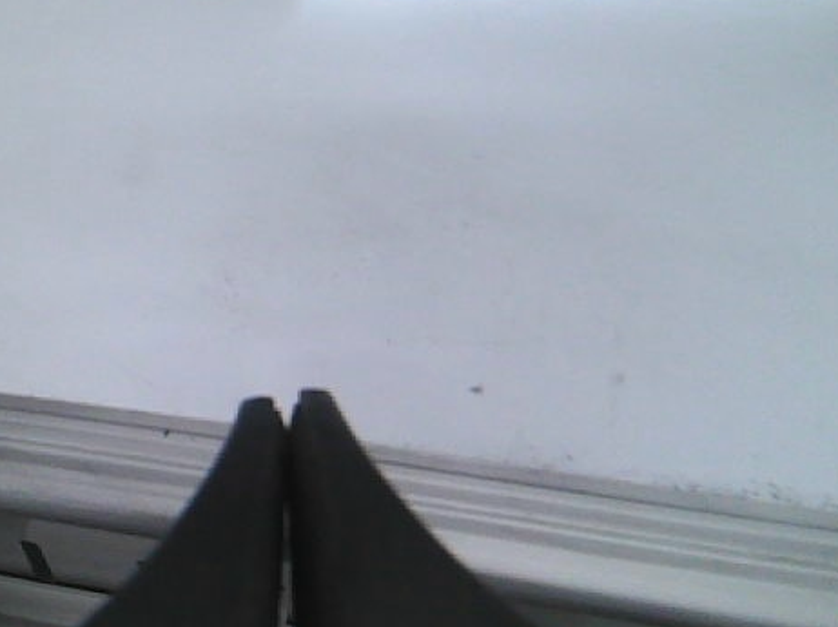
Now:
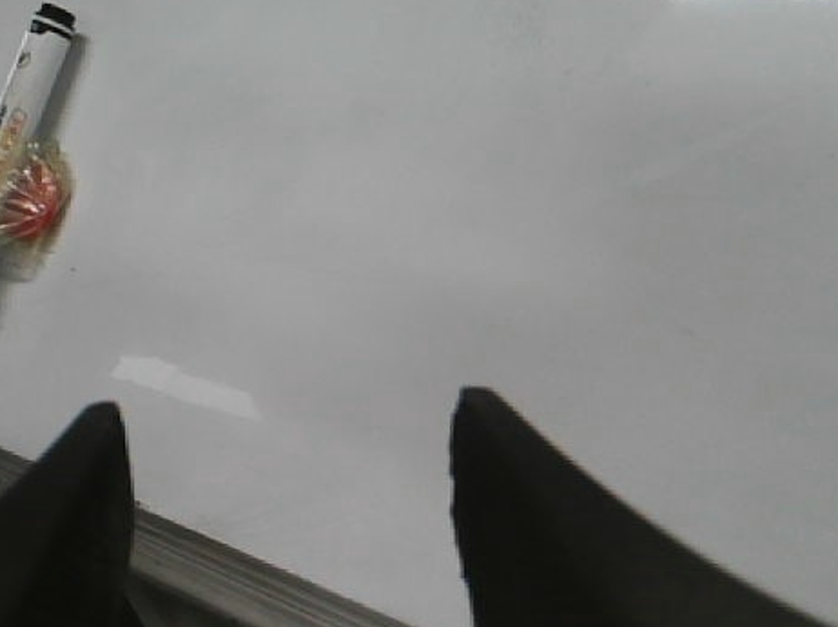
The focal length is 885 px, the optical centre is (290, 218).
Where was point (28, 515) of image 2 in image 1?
on the gripper
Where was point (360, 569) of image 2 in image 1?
out of view
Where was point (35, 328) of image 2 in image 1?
out of view
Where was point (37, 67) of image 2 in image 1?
out of view
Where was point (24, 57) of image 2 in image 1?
out of view
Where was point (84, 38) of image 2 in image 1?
out of view
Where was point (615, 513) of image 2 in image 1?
on the gripper
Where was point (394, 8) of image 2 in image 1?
out of view
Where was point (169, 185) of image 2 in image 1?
out of view
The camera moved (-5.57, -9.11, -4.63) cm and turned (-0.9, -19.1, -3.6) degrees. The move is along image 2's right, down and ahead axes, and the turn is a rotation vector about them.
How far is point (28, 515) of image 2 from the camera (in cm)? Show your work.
Same point in image 1: it moves with the camera, so can't triangulate
Depth by eye ≈ 8.3 cm
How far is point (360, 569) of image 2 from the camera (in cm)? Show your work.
Same point in image 1: out of view, so can't triangulate
Depth by eye ≈ 26.1 cm
